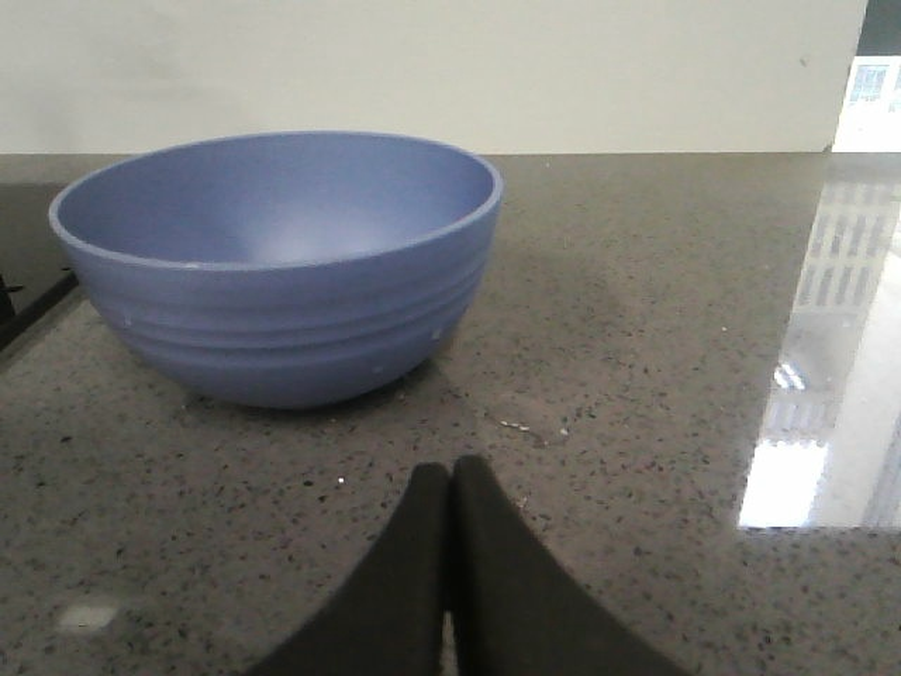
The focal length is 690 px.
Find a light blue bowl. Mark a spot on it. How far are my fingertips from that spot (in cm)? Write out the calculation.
Where the fingertips would meet: at (460, 510), depth ≈ 11.7 cm
Light blue bowl: at (283, 271), depth ≈ 17.8 cm
Forward = object depth - fingertip depth = 17.8 - 11.7 = 6.1 cm
Right of the fingertips ≈ -4.5 cm
Down from the fingertips ≈ -4.5 cm
Straight-line distance = √(forward² + right² + down²) = √(6.1² + (-4.5)² + (-4.5)²) = 8.8 cm
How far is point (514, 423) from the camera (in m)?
0.240
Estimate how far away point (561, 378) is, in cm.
26.6
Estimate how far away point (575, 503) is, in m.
0.206
